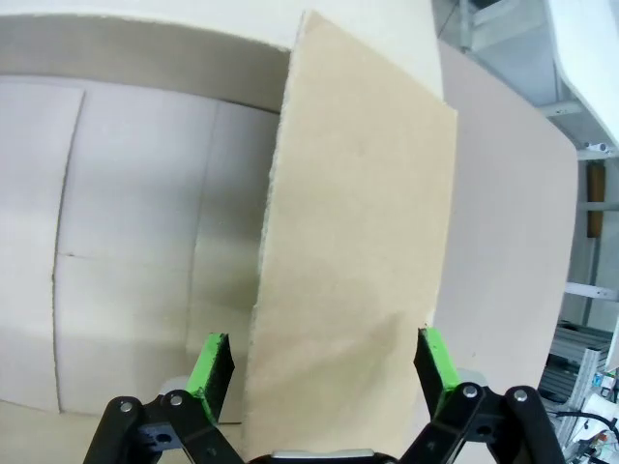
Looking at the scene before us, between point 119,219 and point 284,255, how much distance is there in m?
0.16

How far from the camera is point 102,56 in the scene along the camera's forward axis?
156 mm

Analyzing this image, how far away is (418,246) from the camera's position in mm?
168

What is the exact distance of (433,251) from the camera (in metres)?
0.18

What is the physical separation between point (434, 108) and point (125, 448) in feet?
0.63

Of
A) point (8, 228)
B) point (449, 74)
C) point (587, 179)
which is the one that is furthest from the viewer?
point (587, 179)

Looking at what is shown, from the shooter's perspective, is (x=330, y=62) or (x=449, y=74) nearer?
(x=330, y=62)

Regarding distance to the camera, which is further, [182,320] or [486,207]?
[486,207]

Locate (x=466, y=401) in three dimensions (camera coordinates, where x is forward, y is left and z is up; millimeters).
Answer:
(86, -45, -46)

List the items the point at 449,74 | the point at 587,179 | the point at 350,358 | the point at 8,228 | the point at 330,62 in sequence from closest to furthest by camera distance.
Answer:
the point at 330,62, the point at 350,358, the point at 8,228, the point at 449,74, the point at 587,179

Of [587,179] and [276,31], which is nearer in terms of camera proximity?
[276,31]

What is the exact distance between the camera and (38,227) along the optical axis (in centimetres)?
18.8

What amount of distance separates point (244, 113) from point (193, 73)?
61 mm

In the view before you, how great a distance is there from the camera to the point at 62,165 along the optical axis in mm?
192

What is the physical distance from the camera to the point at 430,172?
169 millimetres

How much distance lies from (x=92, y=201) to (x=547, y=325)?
1.932 feet

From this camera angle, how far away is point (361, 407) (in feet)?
0.51

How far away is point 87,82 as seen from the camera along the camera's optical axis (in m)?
0.19

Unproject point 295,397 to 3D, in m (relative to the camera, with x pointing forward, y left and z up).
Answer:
(0.126, 0.006, -0.061)

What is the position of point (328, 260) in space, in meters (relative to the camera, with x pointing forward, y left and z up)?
(0.129, -0.007, -0.008)

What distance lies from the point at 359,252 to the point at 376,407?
86 millimetres

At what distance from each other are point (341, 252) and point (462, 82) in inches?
12.14

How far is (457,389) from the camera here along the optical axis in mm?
92
